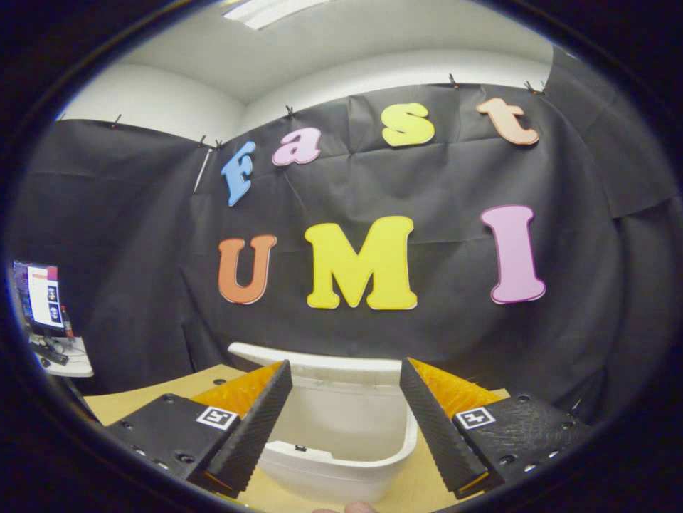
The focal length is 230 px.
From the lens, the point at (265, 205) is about 0.843m away.
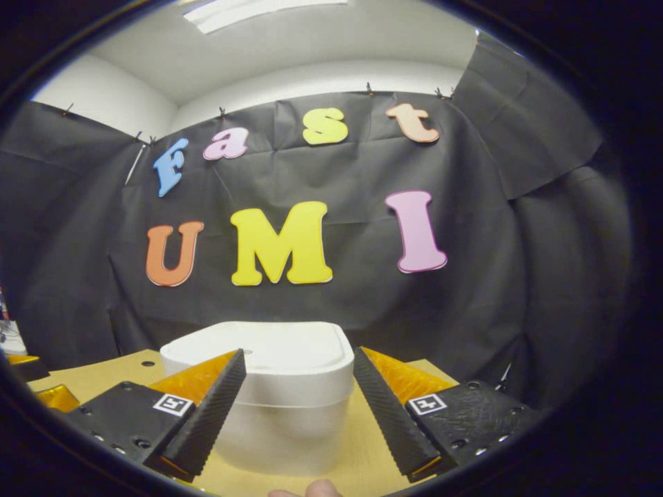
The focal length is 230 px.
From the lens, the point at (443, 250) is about 0.645m away.
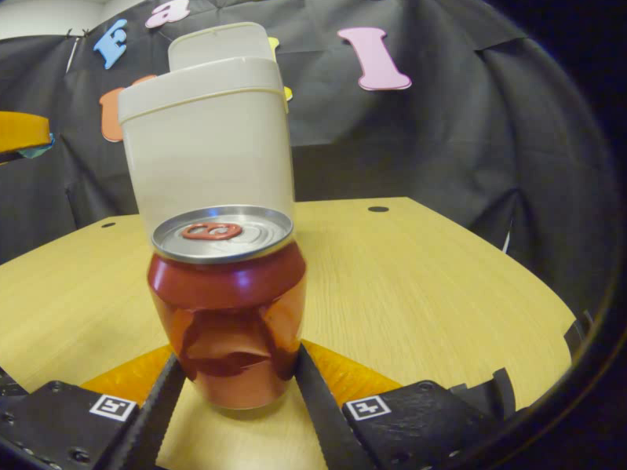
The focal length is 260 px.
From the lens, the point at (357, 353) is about 0.190m away.
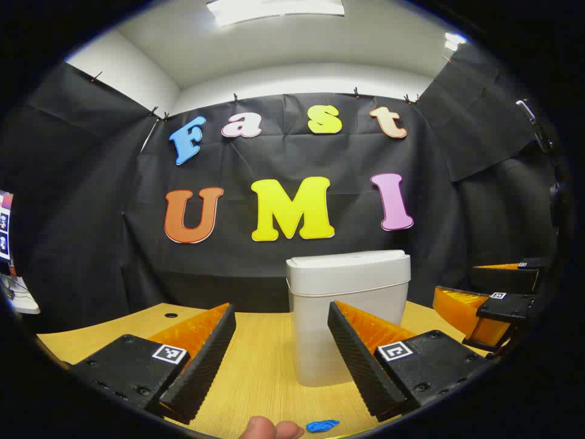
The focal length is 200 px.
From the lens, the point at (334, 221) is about 0.801m away.
